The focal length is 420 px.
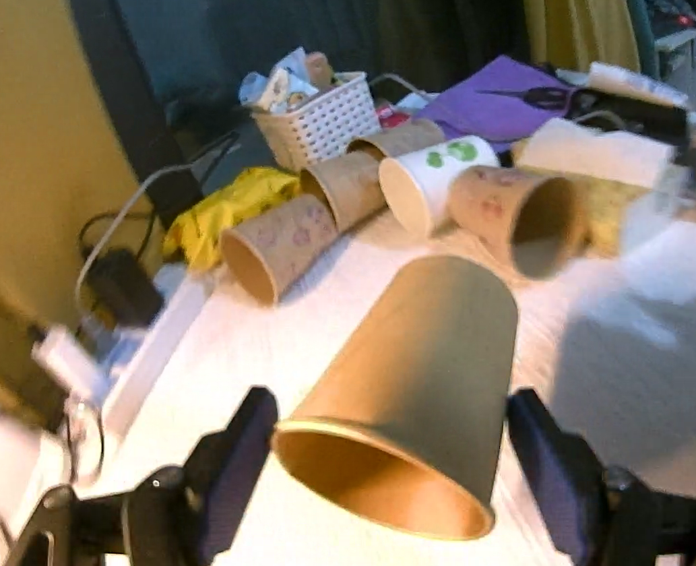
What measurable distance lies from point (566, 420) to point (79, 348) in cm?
34.3

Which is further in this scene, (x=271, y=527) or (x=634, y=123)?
(x=634, y=123)

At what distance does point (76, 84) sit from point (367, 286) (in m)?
0.306

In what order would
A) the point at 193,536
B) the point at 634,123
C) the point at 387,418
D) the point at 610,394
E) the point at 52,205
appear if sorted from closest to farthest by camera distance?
the point at 193,536
the point at 387,418
the point at 610,394
the point at 52,205
the point at 634,123

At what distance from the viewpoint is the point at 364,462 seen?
134 millimetres

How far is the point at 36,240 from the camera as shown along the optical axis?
27.4 centimetres

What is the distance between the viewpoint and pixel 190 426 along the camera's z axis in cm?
26.6

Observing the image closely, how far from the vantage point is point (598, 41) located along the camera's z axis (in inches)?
28.13

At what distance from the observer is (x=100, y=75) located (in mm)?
314

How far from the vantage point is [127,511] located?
6.2 cm

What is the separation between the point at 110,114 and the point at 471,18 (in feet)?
2.696

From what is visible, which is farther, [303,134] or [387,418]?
[303,134]

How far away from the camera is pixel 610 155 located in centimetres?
22.8

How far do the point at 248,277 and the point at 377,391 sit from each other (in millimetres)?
268

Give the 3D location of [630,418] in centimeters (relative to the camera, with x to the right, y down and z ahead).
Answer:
(14.3, 7.0, 16.7)

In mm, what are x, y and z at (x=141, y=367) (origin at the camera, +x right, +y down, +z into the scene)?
(-172, 68, 305)

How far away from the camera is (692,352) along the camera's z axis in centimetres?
17.3

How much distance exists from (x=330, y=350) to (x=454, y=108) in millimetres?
314

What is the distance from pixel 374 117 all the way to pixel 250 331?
0.808 feet

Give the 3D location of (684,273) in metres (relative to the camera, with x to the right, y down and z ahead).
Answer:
(0.226, -0.008, 0.211)

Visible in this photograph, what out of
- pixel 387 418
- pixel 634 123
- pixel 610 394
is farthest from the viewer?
pixel 634 123

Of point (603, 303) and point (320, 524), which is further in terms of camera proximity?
point (603, 303)

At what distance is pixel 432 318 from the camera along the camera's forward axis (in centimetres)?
11.6
